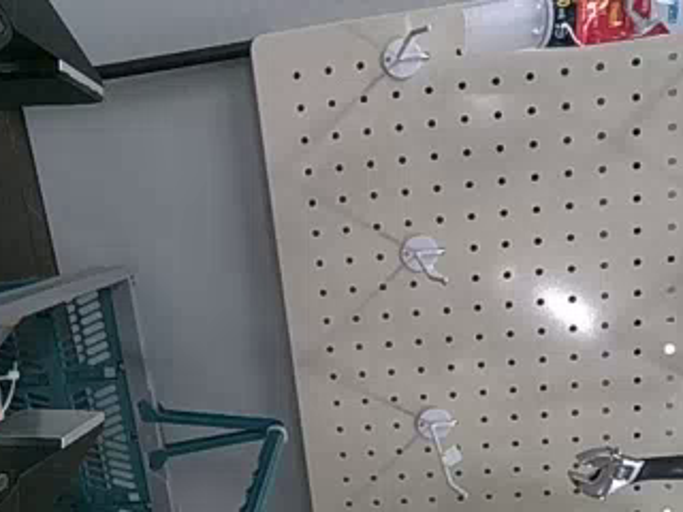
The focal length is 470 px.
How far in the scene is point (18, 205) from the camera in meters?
0.45

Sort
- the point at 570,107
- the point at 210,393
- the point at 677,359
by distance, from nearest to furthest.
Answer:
the point at 570,107 → the point at 677,359 → the point at 210,393

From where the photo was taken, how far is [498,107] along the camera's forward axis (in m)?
0.42

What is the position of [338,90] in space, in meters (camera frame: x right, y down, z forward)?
(-0.004, -0.150, 0.421)

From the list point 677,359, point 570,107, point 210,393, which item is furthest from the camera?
point 210,393

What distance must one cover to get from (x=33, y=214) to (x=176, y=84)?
8.04 inches

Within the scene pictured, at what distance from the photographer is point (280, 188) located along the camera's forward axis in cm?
43.8

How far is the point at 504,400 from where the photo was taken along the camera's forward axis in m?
0.46

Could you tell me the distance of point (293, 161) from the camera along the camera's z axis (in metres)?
0.43

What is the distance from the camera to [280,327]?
1.625 feet

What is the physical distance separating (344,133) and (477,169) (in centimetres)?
12.4

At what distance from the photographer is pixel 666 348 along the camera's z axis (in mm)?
445

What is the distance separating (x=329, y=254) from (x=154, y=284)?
0.658 ft

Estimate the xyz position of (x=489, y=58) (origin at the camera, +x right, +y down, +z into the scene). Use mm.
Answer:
(128, -172, 409)

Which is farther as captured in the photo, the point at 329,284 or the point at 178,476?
the point at 178,476

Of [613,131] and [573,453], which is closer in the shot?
[613,131]

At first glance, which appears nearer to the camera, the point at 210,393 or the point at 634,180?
the point at 634,180

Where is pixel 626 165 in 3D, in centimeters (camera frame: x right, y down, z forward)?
(25.1, -8.0, 41.9)

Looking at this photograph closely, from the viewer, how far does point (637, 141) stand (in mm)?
415

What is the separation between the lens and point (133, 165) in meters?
0.47

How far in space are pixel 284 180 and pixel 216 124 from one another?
0.10 metres

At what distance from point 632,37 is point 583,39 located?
0.03 m

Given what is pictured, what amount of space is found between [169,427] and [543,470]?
0.41 meters
